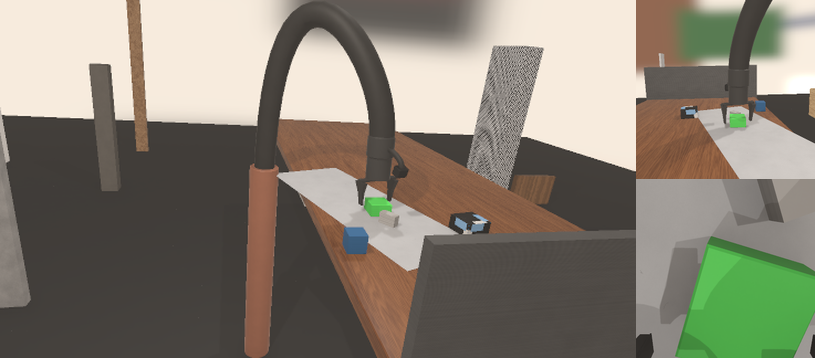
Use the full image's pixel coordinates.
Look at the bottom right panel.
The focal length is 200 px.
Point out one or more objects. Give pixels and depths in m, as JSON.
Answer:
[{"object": "block", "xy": [749, 304], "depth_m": 0.086}]

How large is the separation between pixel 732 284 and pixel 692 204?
49mm

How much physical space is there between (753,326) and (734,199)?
0.207 feet

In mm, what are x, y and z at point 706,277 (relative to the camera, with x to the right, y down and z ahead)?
(-8, 4, 83)

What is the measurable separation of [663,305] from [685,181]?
0.230ft

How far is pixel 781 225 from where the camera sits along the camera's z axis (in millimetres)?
108

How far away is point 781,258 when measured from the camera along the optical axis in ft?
0.352

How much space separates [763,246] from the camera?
111mm

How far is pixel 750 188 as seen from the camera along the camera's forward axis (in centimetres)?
10.3

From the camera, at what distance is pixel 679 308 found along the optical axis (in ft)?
0.395

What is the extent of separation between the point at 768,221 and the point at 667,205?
53mm

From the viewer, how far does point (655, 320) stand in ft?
0.401

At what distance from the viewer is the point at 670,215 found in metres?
0.106

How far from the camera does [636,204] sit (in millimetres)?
104

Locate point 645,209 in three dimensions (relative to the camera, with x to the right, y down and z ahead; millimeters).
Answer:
(-42, -31, 105)
